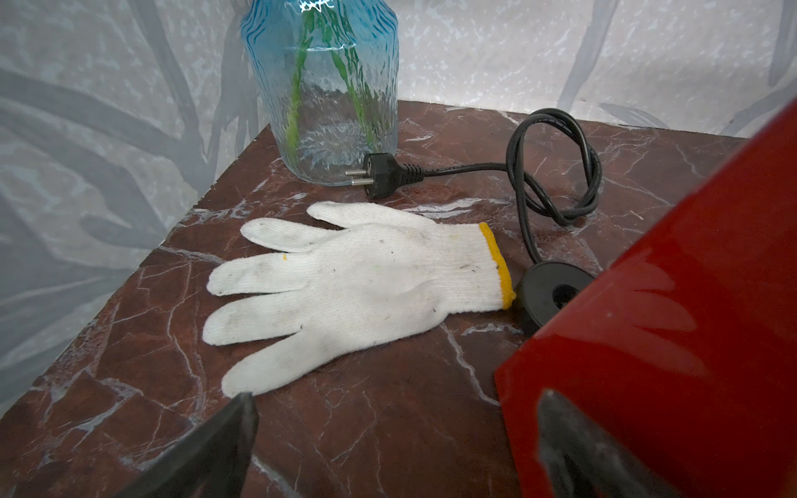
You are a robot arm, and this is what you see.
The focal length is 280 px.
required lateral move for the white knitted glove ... left
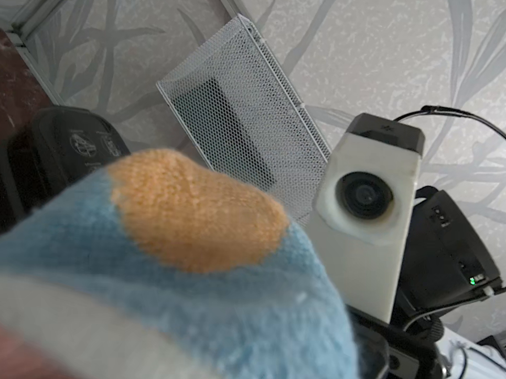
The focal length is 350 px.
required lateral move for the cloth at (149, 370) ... left
